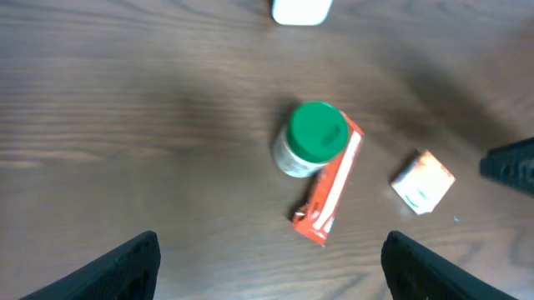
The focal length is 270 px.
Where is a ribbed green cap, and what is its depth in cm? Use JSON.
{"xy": [318, 127], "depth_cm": 28.6}
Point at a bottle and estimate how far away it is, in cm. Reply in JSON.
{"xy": [303, 17], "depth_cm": 43.1}
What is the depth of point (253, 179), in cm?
33.6
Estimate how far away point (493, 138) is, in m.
0.458
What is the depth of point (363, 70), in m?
0.443
